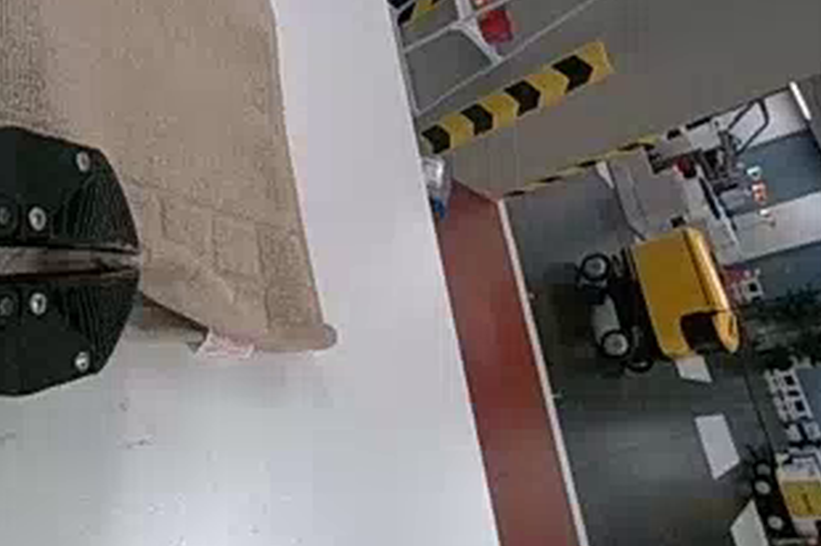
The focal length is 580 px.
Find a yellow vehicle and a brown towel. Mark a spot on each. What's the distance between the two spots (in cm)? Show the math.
Yellow vehicle: at (663, 303), depth ≈ 347.4 cm
Brown towel: at (125, 33), depth ≈ 26.5 cm
Difference across the image ≈ 214.6 cm
Depth difference = 347.4 - 26.5 = 320.9 cm
Straight-line distance = √(difference across the image² + depth difference²) = √(214.6² + 320.9²) = 386.0 cm
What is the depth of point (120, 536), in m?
0.198
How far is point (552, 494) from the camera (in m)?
2.456
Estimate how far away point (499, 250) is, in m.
2.888
